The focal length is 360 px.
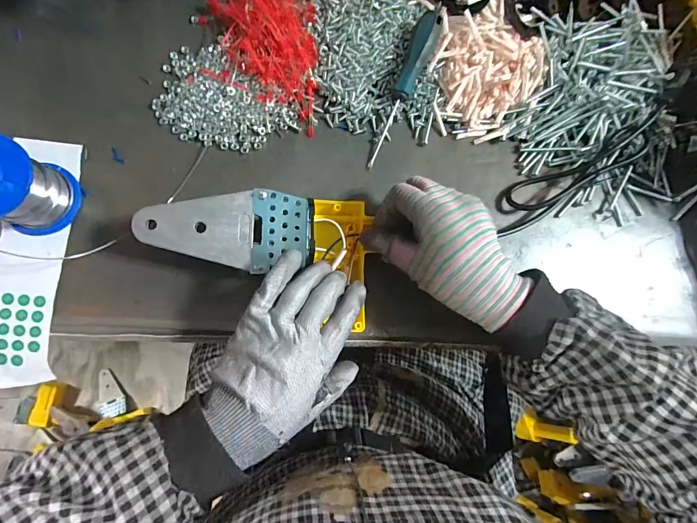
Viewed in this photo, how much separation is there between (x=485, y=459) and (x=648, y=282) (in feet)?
0.86

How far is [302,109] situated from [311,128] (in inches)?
0.77

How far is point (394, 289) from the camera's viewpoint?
0.34m

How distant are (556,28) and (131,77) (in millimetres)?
433

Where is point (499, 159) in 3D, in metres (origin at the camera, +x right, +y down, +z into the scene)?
(0.156, -0.106, 0.379)

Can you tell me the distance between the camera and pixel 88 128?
0.33 metres

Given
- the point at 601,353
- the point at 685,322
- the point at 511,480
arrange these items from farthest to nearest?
the point at 511,480, the point at 685,322, the point at 601,353

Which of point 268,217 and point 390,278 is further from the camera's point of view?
point 390,278

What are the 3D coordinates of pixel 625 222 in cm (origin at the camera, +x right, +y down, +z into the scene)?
(28.8, -4.1, 38.5)

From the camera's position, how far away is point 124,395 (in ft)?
3.47

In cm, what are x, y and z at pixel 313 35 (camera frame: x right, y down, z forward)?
(-3.5, -22.1, 34.8)

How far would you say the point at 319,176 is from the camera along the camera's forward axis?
347 millimetres

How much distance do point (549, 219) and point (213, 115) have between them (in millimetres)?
345

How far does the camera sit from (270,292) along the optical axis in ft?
0.86

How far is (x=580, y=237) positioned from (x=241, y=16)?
40.3 cm

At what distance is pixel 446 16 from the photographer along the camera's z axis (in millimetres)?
363

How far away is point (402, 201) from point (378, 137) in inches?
4.25

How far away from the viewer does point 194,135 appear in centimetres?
33.2

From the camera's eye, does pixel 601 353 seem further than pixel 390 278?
No

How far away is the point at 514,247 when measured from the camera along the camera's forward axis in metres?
0.36

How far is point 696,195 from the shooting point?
15.71 inches

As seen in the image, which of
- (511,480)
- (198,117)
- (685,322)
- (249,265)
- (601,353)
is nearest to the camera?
(601,353)

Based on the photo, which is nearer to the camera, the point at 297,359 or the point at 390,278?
the point at 297,359
